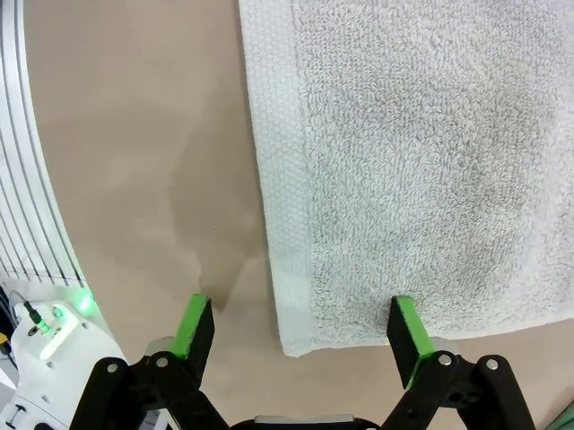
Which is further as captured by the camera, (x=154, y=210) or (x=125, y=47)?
(x=154, y=210)

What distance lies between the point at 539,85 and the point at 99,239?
201 mm

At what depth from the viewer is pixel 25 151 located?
10.52 inches

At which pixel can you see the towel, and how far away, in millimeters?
(421,152), 107 millimeters

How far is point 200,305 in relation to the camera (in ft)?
0.398

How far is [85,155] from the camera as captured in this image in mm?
117

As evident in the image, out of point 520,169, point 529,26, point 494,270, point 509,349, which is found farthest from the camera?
point 509,349

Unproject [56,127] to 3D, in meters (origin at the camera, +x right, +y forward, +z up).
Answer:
(-0.101, 0.112, 0.041)

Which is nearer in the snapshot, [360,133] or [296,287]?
[360,133]

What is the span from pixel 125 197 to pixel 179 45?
66mm

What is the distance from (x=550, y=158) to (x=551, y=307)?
9.4cm

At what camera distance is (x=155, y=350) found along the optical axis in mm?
96

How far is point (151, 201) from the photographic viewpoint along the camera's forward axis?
0.125 meters

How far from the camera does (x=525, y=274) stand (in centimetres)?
12.8

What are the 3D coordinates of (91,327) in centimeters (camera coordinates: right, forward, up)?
(-26.0, 35.4, -14.0)

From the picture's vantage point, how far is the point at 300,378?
17.1 cm

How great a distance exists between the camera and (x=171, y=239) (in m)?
0.133

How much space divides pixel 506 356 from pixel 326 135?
0.569 ft
